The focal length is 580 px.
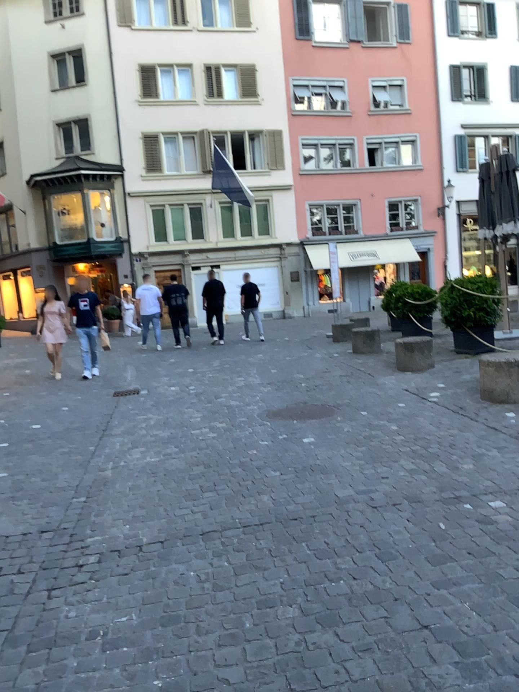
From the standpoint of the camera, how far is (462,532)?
2793 mm

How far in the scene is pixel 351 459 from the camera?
4.04 metres

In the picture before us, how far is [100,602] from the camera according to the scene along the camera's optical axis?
2475 mm

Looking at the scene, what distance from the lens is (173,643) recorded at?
2.13 m

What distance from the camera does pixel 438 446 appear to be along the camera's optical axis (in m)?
4.17

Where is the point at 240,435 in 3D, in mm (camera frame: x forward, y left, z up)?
(4977, 153, -833)

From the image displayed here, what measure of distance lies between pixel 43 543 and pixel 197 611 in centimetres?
125

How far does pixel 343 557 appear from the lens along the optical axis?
2.64m

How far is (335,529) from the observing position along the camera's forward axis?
2.94m

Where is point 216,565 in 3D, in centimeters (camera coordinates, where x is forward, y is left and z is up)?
(269, 20, -105)

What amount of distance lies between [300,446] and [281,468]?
20.0 inches

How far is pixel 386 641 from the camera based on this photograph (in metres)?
2.01

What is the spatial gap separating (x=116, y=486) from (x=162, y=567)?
1.36 meters

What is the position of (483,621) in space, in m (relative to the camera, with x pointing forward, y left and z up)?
(2.08, -0.81, -1.02)

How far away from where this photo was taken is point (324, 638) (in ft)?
6.76

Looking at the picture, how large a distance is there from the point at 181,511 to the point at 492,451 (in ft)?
7.04
